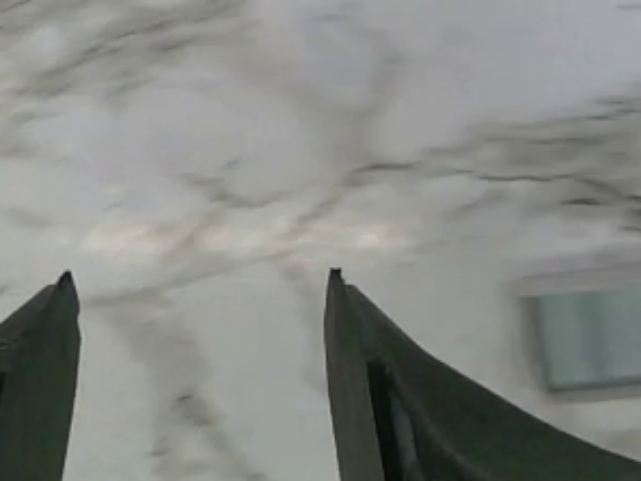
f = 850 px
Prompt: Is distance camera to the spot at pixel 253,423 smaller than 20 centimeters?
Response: No

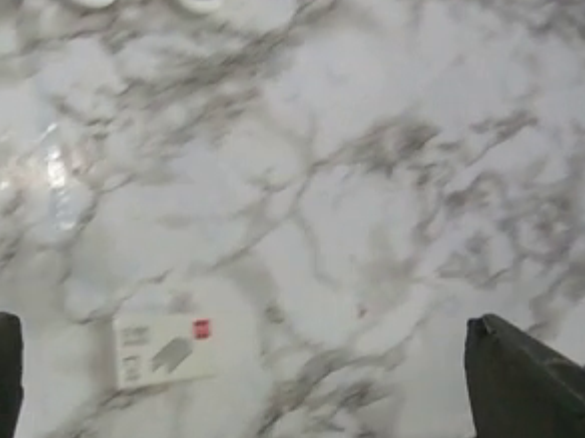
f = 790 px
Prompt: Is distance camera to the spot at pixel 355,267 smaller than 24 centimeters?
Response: No

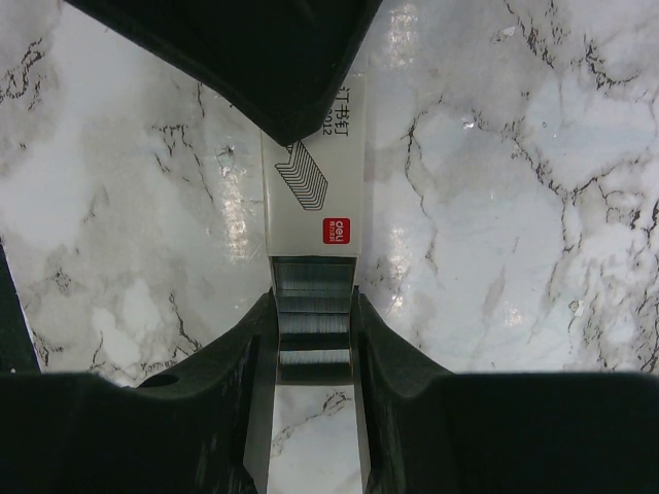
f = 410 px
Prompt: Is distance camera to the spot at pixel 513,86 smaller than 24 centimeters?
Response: Yes

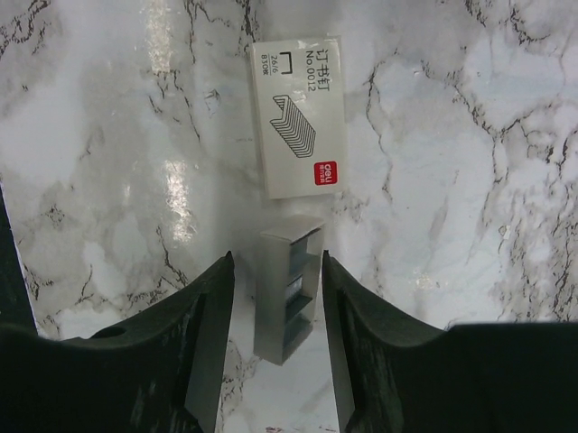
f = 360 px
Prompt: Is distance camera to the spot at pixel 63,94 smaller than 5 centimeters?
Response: No

